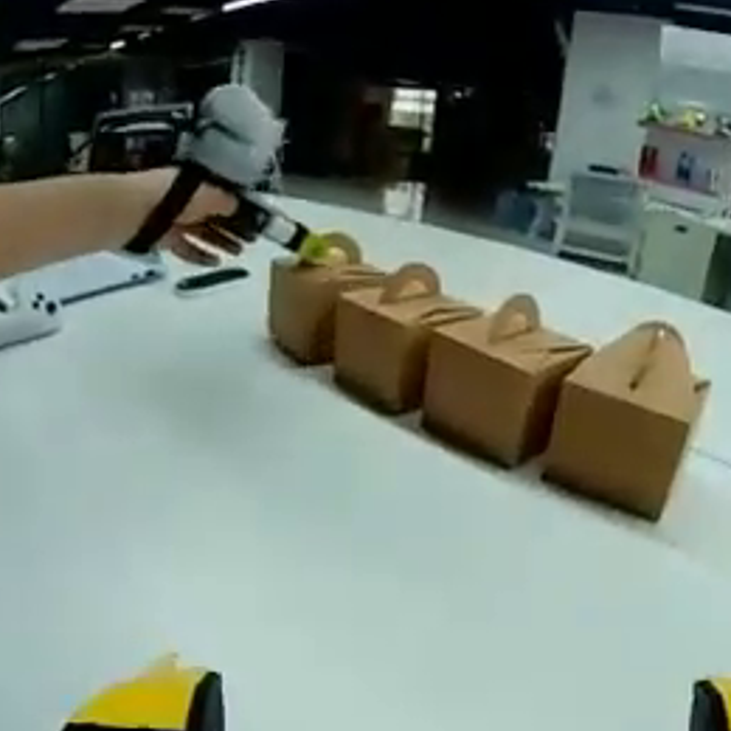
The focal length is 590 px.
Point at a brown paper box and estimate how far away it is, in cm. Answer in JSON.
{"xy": [389, 324], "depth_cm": 48.5}
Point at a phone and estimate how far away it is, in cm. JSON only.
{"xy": [201, 282], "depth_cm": 75.6}
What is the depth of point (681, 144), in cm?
358.2
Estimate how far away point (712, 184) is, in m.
3.548
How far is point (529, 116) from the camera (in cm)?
495.0
